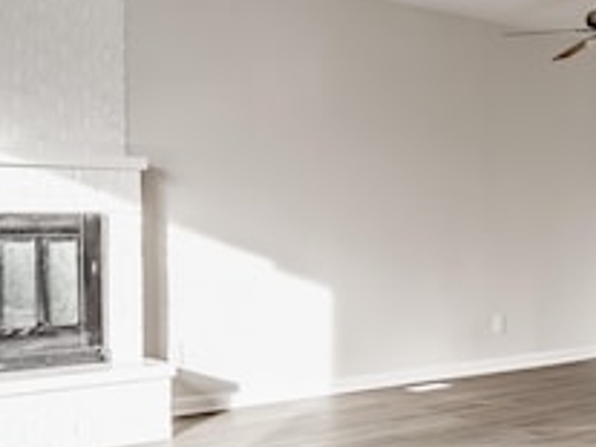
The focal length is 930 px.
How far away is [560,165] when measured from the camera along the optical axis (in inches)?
290

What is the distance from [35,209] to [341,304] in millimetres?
2048

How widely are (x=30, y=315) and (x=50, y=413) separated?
23.3 inches

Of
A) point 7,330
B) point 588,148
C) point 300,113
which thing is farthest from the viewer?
point 588,148

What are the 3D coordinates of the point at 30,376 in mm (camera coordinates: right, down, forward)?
(-1233, 732, 4657)

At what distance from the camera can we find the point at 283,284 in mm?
5947

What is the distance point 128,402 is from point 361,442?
3.83ft

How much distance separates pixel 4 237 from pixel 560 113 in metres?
4.42

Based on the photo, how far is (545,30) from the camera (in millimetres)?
7053

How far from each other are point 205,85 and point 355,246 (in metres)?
1.42

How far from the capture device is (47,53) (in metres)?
5.25

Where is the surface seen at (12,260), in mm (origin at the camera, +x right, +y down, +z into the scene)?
(-1371, 198, 4928)

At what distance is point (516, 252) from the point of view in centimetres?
706

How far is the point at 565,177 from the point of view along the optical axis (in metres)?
7.38

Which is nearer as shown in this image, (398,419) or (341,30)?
(398,419)

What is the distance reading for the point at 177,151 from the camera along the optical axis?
5610mm

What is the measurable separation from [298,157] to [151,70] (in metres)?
1.05

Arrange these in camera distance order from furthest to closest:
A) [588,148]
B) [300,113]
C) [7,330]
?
[588,148]
[300,113]
[7,330]

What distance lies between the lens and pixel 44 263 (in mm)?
4995

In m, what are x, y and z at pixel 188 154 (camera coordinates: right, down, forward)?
(-0.60, -0.39, 5.65)

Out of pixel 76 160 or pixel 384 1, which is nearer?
pixel 76 160

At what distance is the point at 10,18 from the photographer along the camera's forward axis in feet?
17.0

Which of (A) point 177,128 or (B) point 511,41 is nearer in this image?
(A) point 177,128
